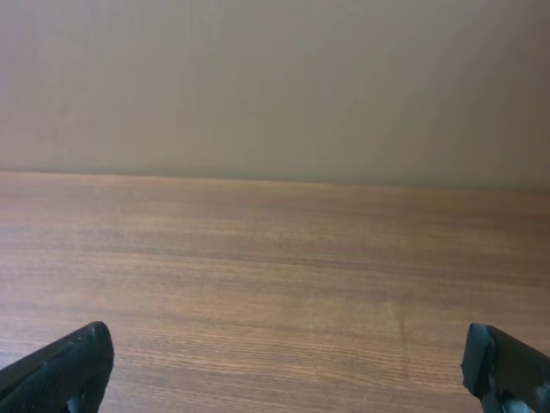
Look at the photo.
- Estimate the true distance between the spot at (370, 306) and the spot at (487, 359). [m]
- ~0.291m
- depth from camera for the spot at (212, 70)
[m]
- ~0.587m
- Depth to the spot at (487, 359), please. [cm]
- ~8.5cm
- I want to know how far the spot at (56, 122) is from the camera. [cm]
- ~66.7cm
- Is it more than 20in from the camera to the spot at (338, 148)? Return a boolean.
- true
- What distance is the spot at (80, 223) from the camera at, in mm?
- ~533mm
